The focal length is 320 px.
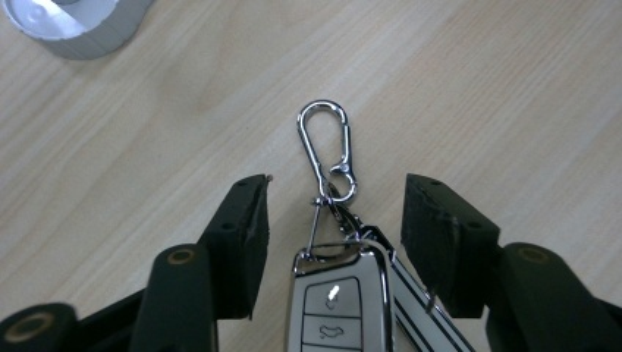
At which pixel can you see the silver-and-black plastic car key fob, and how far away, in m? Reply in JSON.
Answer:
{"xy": [341, 304], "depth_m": 0.110}

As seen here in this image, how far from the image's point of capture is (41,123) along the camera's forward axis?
5.75 inches

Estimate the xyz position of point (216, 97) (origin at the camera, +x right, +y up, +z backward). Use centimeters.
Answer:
(-4.3, 3.5, -14.3)

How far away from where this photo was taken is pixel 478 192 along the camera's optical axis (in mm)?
132

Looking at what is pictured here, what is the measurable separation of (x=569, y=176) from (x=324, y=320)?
0.380ft

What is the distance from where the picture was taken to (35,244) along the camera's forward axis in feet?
0.455

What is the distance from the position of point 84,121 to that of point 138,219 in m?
0.053

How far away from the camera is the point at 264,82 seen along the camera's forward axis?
14.3 centimetres

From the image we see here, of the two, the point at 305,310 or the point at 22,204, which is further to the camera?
the point at 22,204

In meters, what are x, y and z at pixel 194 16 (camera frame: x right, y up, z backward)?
(-0.055, 0.075, -0.149)

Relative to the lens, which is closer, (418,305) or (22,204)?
(418,305)

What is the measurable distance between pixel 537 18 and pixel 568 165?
0.066 meters

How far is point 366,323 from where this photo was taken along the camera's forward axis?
10.6 cm

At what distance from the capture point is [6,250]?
0.139 meters

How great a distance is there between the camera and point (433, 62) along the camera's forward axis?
0.140 meters

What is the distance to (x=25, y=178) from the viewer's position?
143 mm

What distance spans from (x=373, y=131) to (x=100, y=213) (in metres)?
0.125
